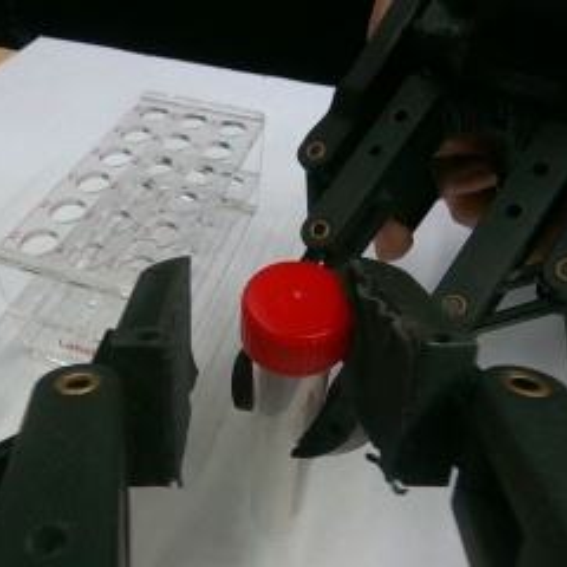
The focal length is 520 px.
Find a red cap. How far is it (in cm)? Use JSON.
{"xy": [296, 313], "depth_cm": 9.3}
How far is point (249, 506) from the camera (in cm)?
21.7
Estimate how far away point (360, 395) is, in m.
0.09
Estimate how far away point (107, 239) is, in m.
0.23
